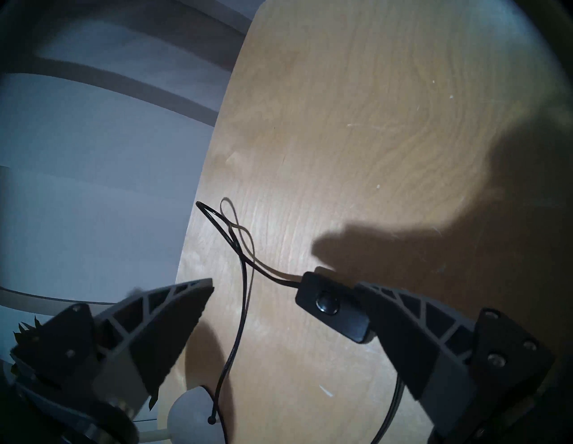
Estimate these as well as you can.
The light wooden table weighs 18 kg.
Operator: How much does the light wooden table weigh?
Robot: The light wooden table weighs 18 kg.
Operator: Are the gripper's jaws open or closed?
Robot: Open
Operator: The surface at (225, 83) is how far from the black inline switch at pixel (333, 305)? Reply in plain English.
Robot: About 72.3 in, straight-line.
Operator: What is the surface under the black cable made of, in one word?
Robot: Wood
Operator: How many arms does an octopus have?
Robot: An octopus has eight arms.
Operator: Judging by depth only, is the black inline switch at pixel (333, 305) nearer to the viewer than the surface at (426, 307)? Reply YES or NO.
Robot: NO.
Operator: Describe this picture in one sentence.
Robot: The dark jaws of a gripper reach over a light wooden table, with a black box on a thin black cable near the right jaw.
